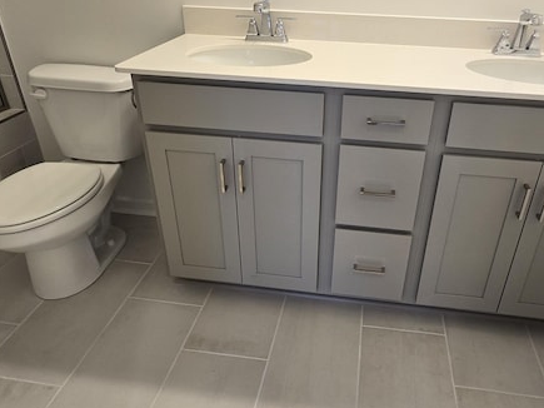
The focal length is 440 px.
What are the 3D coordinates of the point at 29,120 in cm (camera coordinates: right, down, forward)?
(-112, -39, 217)

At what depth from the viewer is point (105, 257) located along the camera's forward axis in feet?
6.45

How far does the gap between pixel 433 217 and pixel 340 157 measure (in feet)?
1.18

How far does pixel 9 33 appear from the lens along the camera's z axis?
6.56 ft

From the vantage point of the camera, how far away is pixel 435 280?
1479 millimetres

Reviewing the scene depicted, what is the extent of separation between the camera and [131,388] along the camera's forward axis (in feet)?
4.65

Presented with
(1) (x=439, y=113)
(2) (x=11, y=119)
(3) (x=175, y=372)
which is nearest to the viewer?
(1) (x=439, y=113)

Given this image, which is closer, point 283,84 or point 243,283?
point 283,84

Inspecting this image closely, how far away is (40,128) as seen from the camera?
2190 mm

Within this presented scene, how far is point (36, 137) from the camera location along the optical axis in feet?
7.29

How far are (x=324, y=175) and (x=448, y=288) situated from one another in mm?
593

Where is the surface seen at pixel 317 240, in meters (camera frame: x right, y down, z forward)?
(0.16, 0.13, 1.53)

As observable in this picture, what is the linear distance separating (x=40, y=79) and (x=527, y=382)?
2.06 m

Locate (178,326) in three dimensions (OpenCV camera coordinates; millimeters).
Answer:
(-334, 441, 1636)

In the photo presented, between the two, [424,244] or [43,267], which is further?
[43,267]

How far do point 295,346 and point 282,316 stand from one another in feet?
0.51

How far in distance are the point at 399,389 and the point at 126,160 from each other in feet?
4.85

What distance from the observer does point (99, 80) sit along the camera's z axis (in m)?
1.75

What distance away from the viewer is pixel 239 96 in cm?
134

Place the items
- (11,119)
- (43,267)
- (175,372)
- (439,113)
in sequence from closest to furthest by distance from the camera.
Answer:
(439,113)
(175,372)
(43,267)
(11,119)

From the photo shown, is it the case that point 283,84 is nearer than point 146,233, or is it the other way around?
point 283,84

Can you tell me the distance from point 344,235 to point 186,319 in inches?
26.2

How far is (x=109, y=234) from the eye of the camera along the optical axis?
6.81 ft
